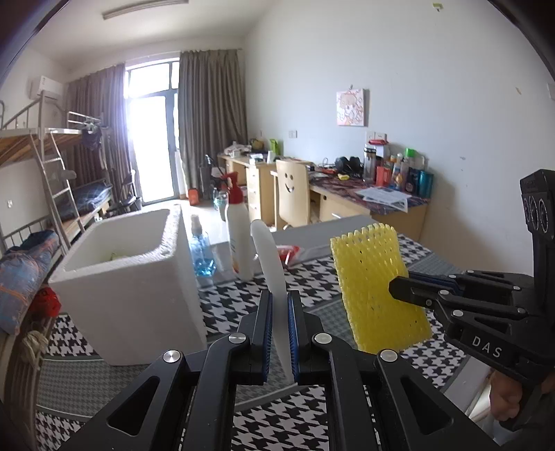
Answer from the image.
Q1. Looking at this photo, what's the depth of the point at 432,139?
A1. Roughly 0.842 metres from the viewpoint.

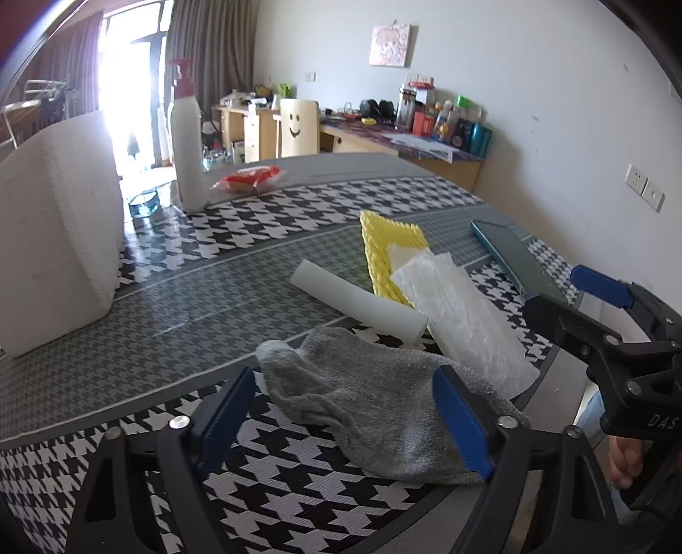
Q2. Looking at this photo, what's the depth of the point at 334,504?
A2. Roughly 0.097 metres from the viewpoint.

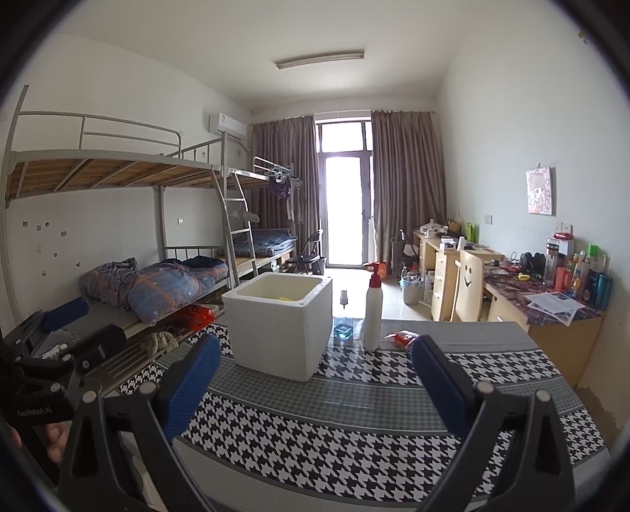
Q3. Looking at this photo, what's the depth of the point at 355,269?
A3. Roughly 4.032 metres from the viewpoint.

